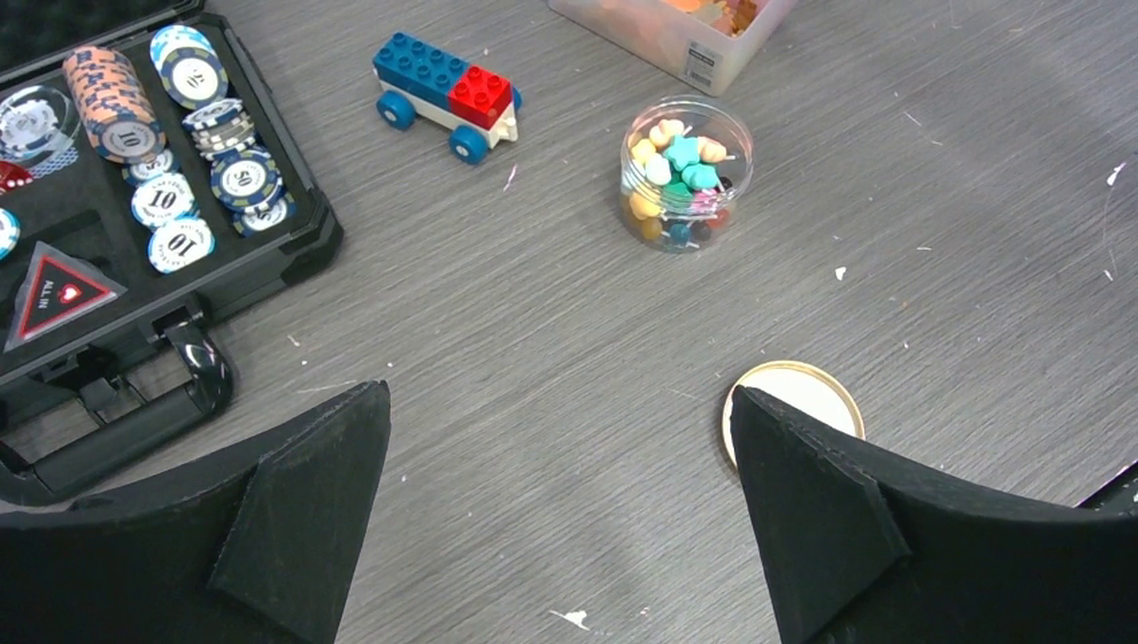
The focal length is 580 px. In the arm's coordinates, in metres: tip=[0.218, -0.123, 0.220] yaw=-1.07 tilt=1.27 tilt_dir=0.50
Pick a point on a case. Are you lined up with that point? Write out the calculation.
Case: at (69, 365)
Where the gripper would land if lowered straight down: (564, 493)
Error right in the image ≈ -0.277 m
Error up in the image ≈ 0.060 m
Image right, in the arm's axes = (cos(yaw), sin(yaw)) = (cos(-1.07), sin(-1.07)) = (0.480, -0.877)
Image up, in the arm's axes = (-sin(yaw), cos(yaw)) = (0.877, 0.480)
Move = error right × image right + error up × image up = -0.277 × (0.480, -0.877) + 0.060 × (0.877, 0.480) = (-0.080, 0.272) m
New position = tip + move = (0.218, -0.123) + (-0.080, 0.272) = (0.138, 0.149) m
Distance to move = √((-0.080)² + 0.272²) = 0.284 m
Lined up (within 0.02 m)? 0.284 ≥ 0.02, so no
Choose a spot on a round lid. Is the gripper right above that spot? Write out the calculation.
Round lid: at (788, 379)
Where the gripper would land if lowered straight down: (564, 493)
Error right in the image ≈ 0.141 m
Error up in the image ≈ 0.069 m
Image right, in the arm's axes = (cos(yaw), sin(yaw)) = (cos(-1.07), sin(-1.07)) = (0.480, -0.877)
Image up, in the arm's axes = (-sin(yaw), cos(yaw)) = (0.877, 0.480)
Move = error right × image right + error up × image up = 0.141 × (0.480, -0.877) + 0.069 × (0.877, 0.480) = (0.128, -0.091) m
New position = tip + move = (0.218, -0.123) + (0.128, -0.091) = (0.346, -0.214) m
Distance to move = √(0.128² + (-0.091)²) = 0.157 m
Lined up (within 0.02 m)? 0.157 ≥ 0.02, so no
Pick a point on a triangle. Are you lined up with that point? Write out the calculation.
Triangle: at (65, 289)
Where the gripper would land if lowered straight down: (564, 493)
Error right in the image ≈ -0.292 m
Error up in the image ≈ 0.106 m
Image right, in the arm's axes = (cos(yaw), sin(yaw)) = (cos(-1.07), sin(-1.07)) = (0.480, -0.877)
Image up, in the arm's axes = (-sin(yaw), cos(yaw)) = (0.877, 0.480)
Move = error right × image right + error up × image up = -0.292 × (0.480, -0.877) + 0.106 × (0.877, 0.480) = (-0.047, 0.307) m
New position = tip + move = (0.218, -0.123) + (-0.047, 0.307) = (0.171, 0.184) m
Distance to move = √((-0.047)² + 0.307²) = 0.311 m
Lined up (within 0.02 m)? 0.311 ≥ 0.02, so no
